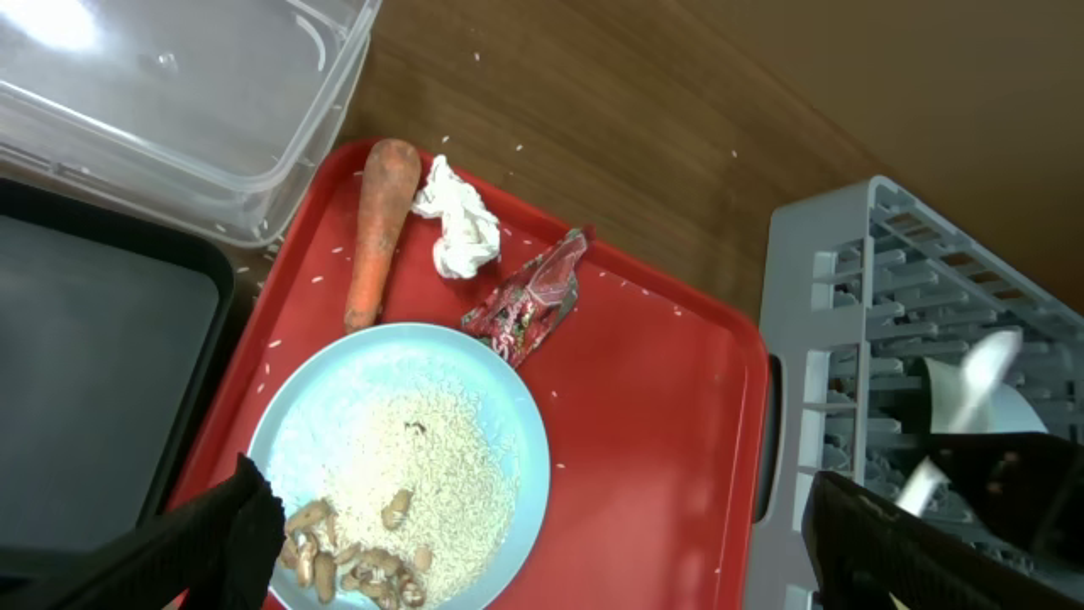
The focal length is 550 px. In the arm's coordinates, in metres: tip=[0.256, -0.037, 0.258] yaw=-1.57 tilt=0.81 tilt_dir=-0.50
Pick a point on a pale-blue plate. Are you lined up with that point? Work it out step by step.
Pale-blue plate: at (419, 346)
Spot straight below the gripper: (336, 453)
Error right in the picture ≈ 0.044 m
Error up in the picture ≈ 0.067 m
Picture right, in the arm's axes = (cos(yaw), sin(yaw)) = (cos(-1.57), sin(-1.57)) = (0.001, -1.000)
Picture up, in the arm's axes = (-sin(yaw), cos(yaw)) = (1.000, 0.001)
Move = error right · picture right + error up · picture up = 0.044 · (0.001, -1.000) + 0.067 · (1.000, 0.001) = (0.067, -0.044) m
Goal = tip + move = (0.256, -0.037) + (0.067, -0.044) = (0.323, -0.081) m
Distance to move = √(0.067² + (-0.044)²) = 0.080 m
Lined up (within 0.02 m)? 0.080 ≥ 0.02, so no
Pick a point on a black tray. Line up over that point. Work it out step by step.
Black tray: at (114, 282)
Spot straight below the gripper: (336, 453)
Error right in the picture ≈ -0.123 m
Error up in the picture ≈ 0.089 m
Picture right, in the arm's axes = (cos(yaw), sin(yaw)) = (cos(-1.57), sin(-1.57)) = (0.001, -1.000)
Picture up, in the arm's axes = (-sin(yaw), cos(yaw)) = (1.000, 0.001)
Move = error right · picture right + error up · picture up = -0.123 · (0.001, -1.000) + 0.089 · (1.000, 0.001) = (0.089, 0.123) m
Goal = tip + move = (0.256, -0.037) + (0.089, 0.123) = (0.345, 0.086) m
Distance to move = √(0.089² + 0.123²) = 0.152 m
Lined up before moving (within 0.02 m)? 0.152 ≥ 0.02, so no
